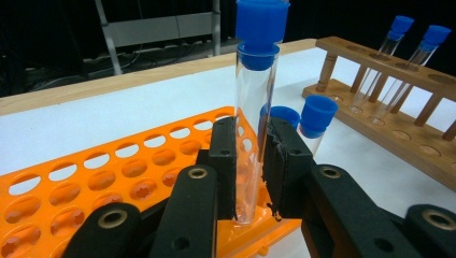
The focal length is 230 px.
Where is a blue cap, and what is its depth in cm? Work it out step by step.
Location: (321, 105)
Endpoints: (305, 135), (325, 96)
Span in pixels = √((325 - 305)² + (135 - 96)²) = 44 px
True span ≈ 2.2 cm
Depth = focal length × true span / span in pixels = 230 × 2.2 / 44 = 11.5 cm
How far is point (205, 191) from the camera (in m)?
0.063
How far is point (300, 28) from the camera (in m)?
1.398
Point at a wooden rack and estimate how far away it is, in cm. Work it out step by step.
Location: (423, 145)
Endpoints: (372, 139), (414, 71)
Span in pixels = √((414 - 372)² + (139 - 71)²) = 80 px
True span ≈ 8.4 cm
Depth = focal length × true span / span in pixels = 230 × 8.4 / 80 = 24.1 cm
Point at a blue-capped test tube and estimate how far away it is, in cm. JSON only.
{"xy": [402, 22], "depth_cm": 23.0}
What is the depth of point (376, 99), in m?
0.314
